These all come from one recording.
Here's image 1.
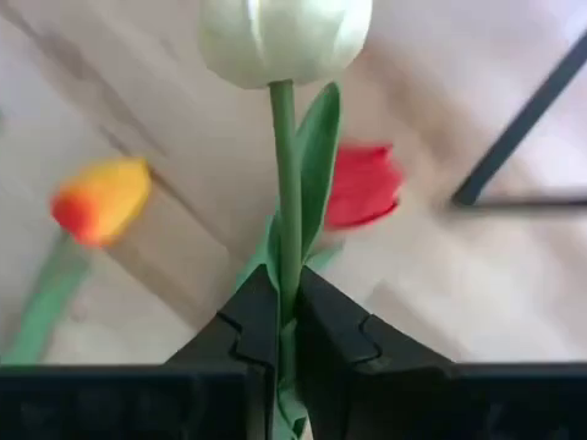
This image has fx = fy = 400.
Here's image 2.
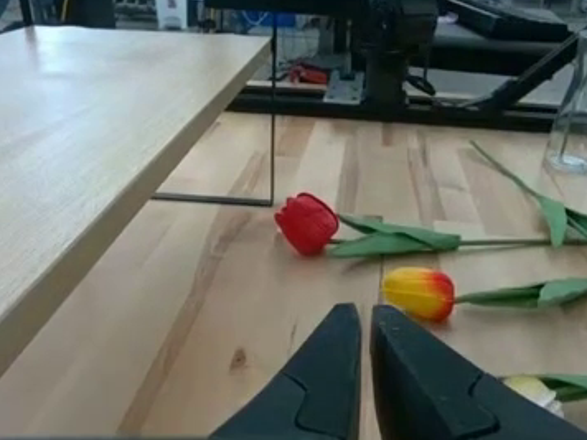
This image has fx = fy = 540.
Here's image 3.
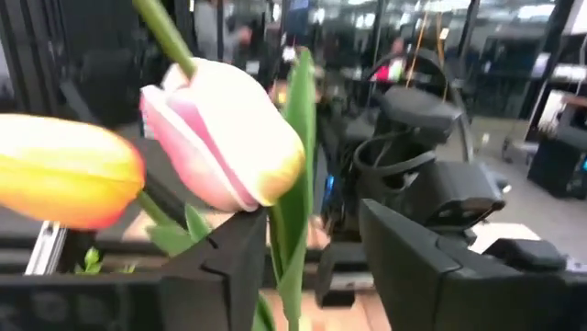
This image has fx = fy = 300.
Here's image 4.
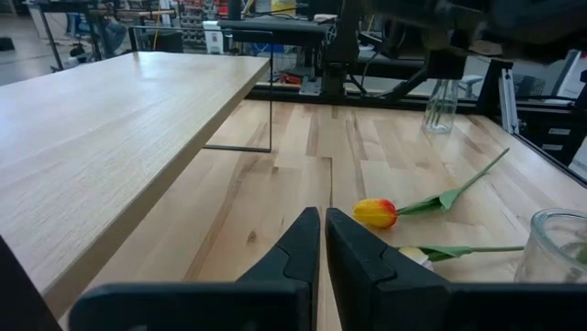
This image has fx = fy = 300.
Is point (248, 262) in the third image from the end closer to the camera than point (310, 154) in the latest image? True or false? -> true
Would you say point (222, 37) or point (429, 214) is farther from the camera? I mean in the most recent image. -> point (222, 37)
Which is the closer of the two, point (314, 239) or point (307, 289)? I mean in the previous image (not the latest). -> point (307, 289)
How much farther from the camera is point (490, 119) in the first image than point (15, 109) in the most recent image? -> 1.8 inches
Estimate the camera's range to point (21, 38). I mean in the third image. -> approx. 11.0 inches
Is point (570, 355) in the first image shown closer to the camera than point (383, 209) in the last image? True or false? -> true
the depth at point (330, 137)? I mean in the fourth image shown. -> approx. 21.0 inches
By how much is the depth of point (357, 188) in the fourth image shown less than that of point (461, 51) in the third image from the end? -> 20.4 inches
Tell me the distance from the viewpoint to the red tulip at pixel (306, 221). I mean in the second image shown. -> approx. 15.9 inches
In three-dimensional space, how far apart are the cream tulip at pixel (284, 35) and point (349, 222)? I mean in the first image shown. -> approx. 5.7 inches
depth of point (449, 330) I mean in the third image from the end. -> approx. 13.0 inches
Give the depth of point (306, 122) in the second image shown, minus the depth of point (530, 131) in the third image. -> -109.9 inches
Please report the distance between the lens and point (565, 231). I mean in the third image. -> approx. 83.1 inches
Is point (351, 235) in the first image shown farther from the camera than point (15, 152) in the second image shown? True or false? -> true
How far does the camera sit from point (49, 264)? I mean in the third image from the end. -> approx. 5.2 inches
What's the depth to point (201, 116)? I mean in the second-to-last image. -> approx. 3.3 inches
